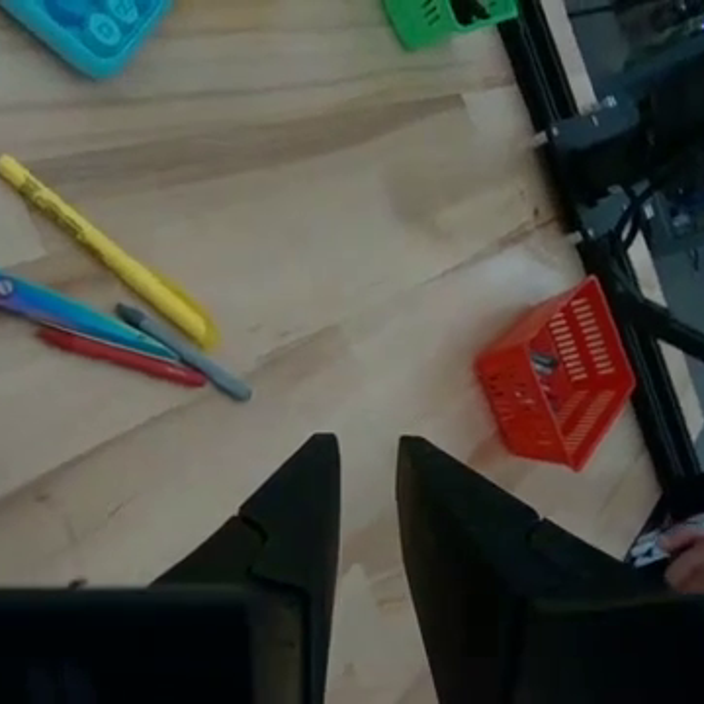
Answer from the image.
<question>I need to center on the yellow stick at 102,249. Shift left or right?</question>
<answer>Hmm, left.</answer>
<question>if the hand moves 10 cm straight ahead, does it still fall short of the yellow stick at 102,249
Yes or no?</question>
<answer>yes</answer>
